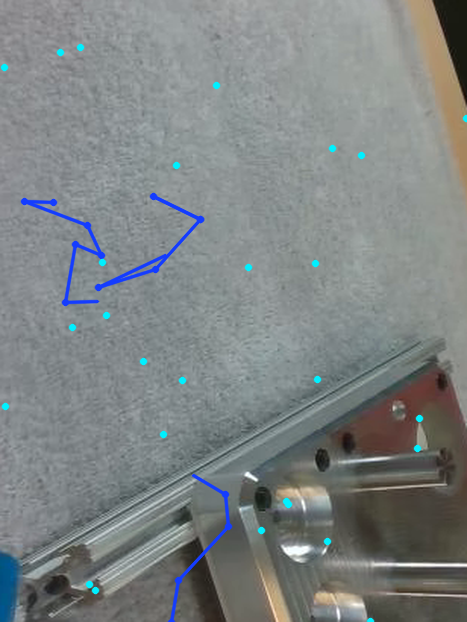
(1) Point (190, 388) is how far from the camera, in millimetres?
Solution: about 431 millimeters
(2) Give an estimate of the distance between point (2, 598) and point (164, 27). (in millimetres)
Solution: about 286 millimeters
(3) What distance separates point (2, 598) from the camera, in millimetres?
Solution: about 312 millimeters
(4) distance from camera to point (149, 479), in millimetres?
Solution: about 403 millimeters
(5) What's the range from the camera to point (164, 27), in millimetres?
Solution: about 465 millimeters
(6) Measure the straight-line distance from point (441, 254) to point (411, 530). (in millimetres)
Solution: about 228 millimeters
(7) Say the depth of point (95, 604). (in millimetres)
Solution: about 368 millimeters
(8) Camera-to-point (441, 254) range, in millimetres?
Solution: about 616 millimeters
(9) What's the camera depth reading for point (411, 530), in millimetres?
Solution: about 445 millimeters
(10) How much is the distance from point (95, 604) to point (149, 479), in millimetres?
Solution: about 60 millimeters
